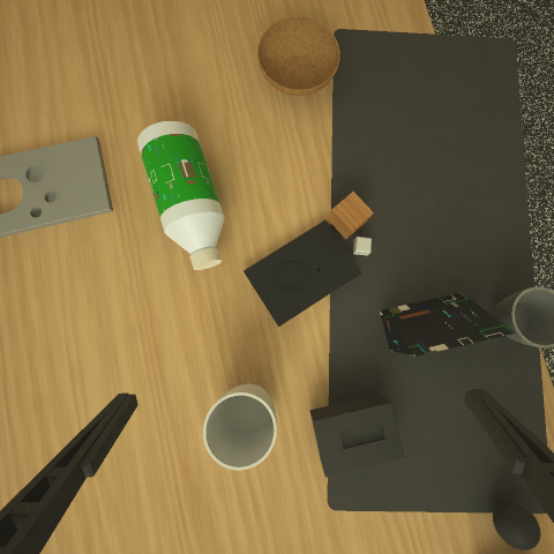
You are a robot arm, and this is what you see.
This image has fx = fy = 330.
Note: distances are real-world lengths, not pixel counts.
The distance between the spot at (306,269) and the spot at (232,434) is 19.0 cm.
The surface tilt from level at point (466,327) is 57 deg.
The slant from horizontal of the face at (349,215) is 0 deg.
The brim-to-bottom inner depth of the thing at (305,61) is 2.8 cm.
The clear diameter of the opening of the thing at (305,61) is 9.4 cm.
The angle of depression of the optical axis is 82 deg.
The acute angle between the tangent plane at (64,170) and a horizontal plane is 0 deg.
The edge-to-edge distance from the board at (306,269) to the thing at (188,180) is 2.8 cm.
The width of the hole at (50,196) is 1.4 cm.
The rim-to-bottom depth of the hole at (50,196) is 0.6 cm.
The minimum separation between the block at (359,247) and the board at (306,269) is 0.6 cm.
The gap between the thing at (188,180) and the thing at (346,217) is 11.7 cm.
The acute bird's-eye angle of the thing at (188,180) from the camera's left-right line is 71 deg.
